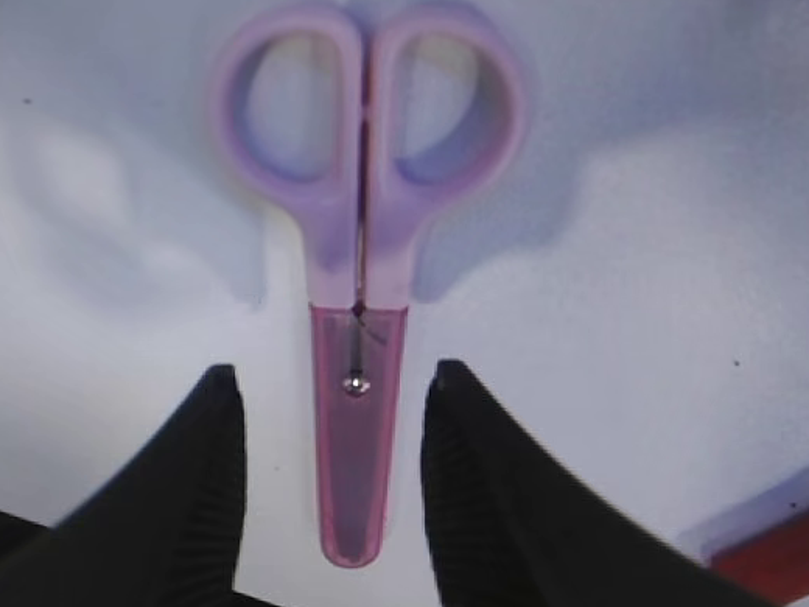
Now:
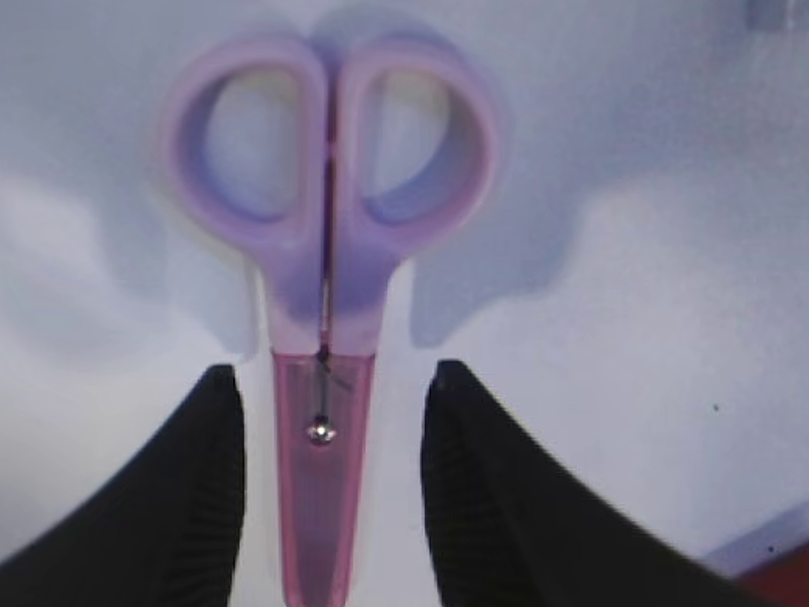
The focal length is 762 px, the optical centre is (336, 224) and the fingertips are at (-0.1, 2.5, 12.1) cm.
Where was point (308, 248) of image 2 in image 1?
[345, 206]
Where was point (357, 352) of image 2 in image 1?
[390, 306]
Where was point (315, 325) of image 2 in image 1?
[351, 281]
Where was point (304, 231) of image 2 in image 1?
[340, 190]
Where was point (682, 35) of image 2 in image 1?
[699, 0]
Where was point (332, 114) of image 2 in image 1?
[366, 78]
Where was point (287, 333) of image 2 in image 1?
[324, 288]
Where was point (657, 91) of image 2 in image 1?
[675, 55]
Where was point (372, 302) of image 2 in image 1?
[404, 258]
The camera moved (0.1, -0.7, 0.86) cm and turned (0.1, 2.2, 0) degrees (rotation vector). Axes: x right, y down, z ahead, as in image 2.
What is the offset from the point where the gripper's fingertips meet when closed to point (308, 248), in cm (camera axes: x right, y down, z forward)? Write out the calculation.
Same point in image 1: (345, 206)
Lens distortion: small
With the camera's turn undone = (345, 206) rotated by (-0.1, -2.2, 0) degrees = (316, 207)
Parallax in y = 207 - 248 = -41 px
Pixels from centre = 207 - 224 = -17 px
Depth = (focal length * move down - pixels from centre * move ahead) / parallax = (762 * (-0.7) - (-17) * 0.86) / (-41) = (-533.4 - (-14.62)) / (-41) = -518.78 / (-41) = 12.7 cm
Right of the camera = (x - centre x) * depth / focal length = (308 - 336) * 12.7 / 762 = -0.5 cm
Down from the camera = (y - centre y) * depth / focal length = (248 - 224) * 12.7 / 762 = 0.4 cm
Offset = (right, down, depth) - fingertips = (-0.5, 0.4, 12.7) - (-0.1, 2.5, 12.1) = (-0.4, -2.1, 0.6) cm
Is that point where the fingertips would close? maybe
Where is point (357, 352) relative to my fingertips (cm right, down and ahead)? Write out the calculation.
Same point in image 1: (390, 306)
Lens distortion: small
With the camera's turn undone = (390, 306) rotated by (-0.1, -2.2, 0) degrees = (361, 307)
Parallax in y = 307 - 352 = -45 px
Pixels from centre = 307 - 224 = 83 px
Depth = (focal length * move down - pixels from centre * move ahead) / parallax = (762 * (-0.7) - 83 * 0.86) / (-45) = (-533.4 - 71.38) / (-45) = -604.78 / (-45) = 13.4 cm
Right of the camera = (x - centre x) * depth / focal length = (357 - 336) * 13.4 / 762 = 0.4 cm
Down from the camera = (y - centre y) * depth / focal length = (352 - 224) * 13.4 / 762 = 2.3 cm
Offset = (right, down, depth) - fingertips = (0.4, 2.3, 13.4) - (-0.1, 2.5, 12.1) = (0.5, -0.2, 1.3) cm
Is that point where the fingertips would close? maybe
